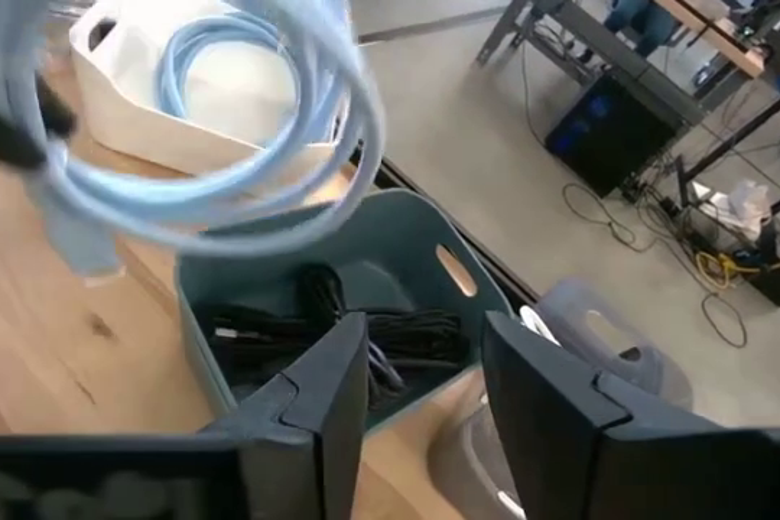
Prompt: Suppose the held coil at (205,137) gets bumped rightward in the photo. Does that move it toward the centre?
Response: yes

Prompt: In photo terms, if a rope tied to the held coil at (205,137) is pulled leftwards, does the held coil at (205,137) move away from the centre or toward the centre?
Response: away from the centre

